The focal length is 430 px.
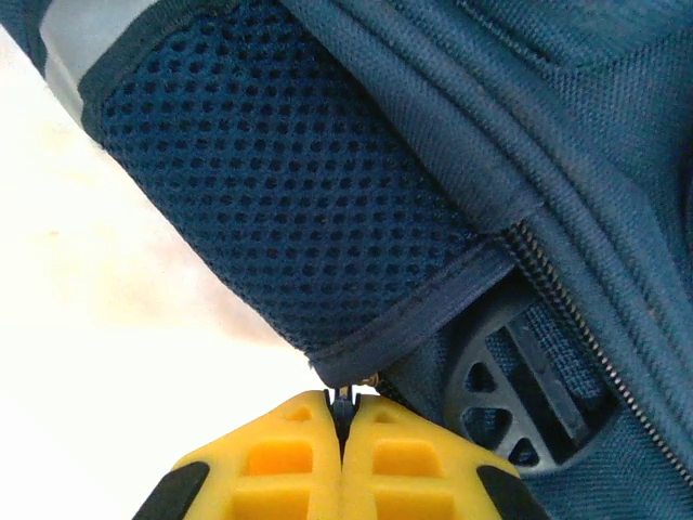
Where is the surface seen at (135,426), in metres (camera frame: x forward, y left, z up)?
(0.134, 0.065, -0.052)

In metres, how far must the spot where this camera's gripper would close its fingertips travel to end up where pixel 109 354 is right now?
0.08

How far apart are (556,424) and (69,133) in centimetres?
14.1

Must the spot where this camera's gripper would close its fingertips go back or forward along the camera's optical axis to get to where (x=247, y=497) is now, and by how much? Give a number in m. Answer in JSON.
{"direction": "back", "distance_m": 0.035}

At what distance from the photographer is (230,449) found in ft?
0.22

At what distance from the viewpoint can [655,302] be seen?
0.07 meters

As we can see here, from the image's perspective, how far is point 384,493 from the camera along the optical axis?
5.8 centimetres

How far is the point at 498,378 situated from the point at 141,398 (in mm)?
109

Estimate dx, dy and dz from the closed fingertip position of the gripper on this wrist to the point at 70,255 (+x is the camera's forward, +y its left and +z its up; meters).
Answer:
(0.032, 0.081, 0.037)

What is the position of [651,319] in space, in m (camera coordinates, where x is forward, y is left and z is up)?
(0.071, -0.053, -0.009)

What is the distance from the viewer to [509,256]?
0.234 ft

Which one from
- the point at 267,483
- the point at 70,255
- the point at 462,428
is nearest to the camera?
the point at 267,483

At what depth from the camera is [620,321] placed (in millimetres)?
70

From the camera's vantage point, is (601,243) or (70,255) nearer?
(601,243)

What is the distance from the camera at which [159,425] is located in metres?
0.13

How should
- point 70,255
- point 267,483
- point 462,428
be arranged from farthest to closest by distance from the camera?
point 70,255 > point 462,428 > point 267,483

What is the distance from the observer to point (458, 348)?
0.08 m

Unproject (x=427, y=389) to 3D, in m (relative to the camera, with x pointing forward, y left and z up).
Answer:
(0.081, -0.017, -0.024)

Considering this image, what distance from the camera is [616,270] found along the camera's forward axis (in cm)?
6.8

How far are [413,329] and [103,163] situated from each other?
10.2 centimetres

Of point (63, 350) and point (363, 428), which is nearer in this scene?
point (363, 428)

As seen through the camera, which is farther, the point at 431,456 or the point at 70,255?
the point at 70,255

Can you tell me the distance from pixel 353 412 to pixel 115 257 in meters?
0.09

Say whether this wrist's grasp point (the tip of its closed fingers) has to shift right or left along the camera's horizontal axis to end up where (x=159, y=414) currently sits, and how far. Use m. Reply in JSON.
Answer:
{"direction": "left", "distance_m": 0.058}

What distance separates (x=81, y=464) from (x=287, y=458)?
0.339 feet

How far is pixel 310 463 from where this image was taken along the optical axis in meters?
0.07
